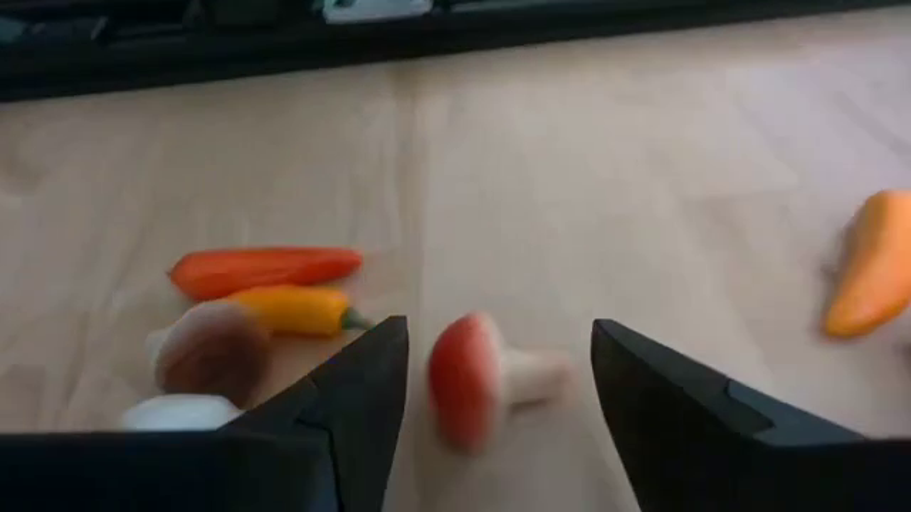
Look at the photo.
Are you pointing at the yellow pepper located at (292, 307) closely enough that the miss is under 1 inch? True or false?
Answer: False
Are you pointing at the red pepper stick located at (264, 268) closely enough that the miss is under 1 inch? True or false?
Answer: False
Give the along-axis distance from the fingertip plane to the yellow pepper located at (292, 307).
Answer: 14 millimeters ahead.
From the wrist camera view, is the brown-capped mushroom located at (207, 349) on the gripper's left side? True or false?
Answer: True
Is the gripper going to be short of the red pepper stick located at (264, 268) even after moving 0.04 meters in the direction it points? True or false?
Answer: False
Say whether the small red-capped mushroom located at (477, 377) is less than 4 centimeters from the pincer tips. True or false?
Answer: True
